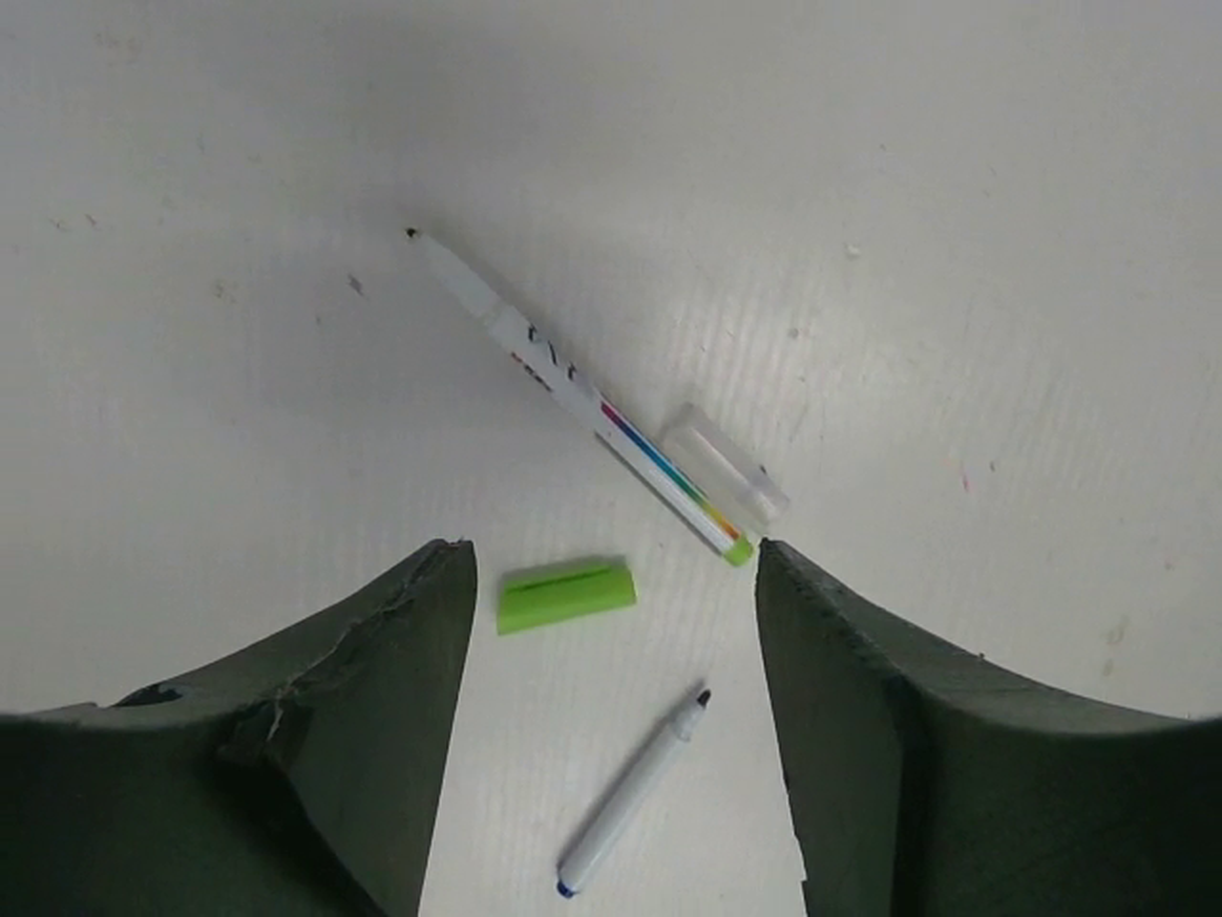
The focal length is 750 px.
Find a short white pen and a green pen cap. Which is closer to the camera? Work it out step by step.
Short white pen: at (631, 793), depth ≈ 24.4 cm
Green pen cap: at (566, 595), depth ≈ 21.9 cm
Depths: 21.9 < 24.4
Closer: green pen cap
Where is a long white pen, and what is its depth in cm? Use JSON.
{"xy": [573, 392], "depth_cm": 20.5}
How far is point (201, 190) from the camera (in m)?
0.187
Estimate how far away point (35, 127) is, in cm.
18.0
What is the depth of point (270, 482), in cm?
20.9
